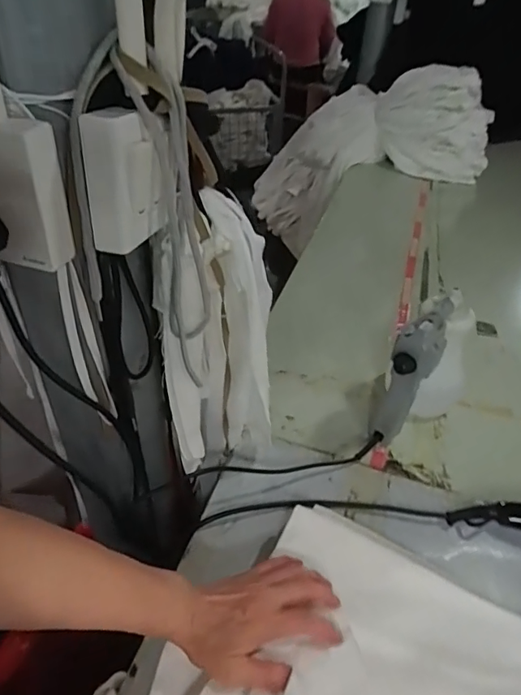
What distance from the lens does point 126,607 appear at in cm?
38.4

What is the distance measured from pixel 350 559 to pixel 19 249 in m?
0.414

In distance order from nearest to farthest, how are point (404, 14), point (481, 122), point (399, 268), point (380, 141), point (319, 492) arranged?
1. point (319, 492)
2. point (399, 268)
3. point (481, 122)
4. point (380, 141)
5. point (404, 14)

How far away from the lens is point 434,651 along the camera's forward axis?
17.49 inches

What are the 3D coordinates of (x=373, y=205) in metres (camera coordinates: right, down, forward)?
(0.279, -0.351, 1.196)

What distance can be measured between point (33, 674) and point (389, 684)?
62.5 cm

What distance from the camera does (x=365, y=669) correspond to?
1.383 feet

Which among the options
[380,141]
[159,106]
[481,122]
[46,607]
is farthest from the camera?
[380,141]

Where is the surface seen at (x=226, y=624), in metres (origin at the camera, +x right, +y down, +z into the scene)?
(-0.029, 0.234, 0.410)

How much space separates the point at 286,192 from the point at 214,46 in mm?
1256

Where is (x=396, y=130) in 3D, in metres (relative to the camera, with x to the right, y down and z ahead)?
(0.418, -0.668, 1.492)

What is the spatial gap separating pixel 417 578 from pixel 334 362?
0.503 meters

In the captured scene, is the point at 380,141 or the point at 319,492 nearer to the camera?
the point at 319,492

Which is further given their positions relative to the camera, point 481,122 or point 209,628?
point 481,122

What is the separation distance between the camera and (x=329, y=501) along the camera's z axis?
599 millimetres

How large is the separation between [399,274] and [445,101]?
0.691m

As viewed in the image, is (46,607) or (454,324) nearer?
(46,607)

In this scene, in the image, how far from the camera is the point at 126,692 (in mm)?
455

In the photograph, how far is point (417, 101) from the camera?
4.753ft

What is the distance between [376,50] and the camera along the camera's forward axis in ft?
6.035

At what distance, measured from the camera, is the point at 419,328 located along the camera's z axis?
59.5 cm

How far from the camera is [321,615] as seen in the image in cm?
43.4

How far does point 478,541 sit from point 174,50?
0.588 metres
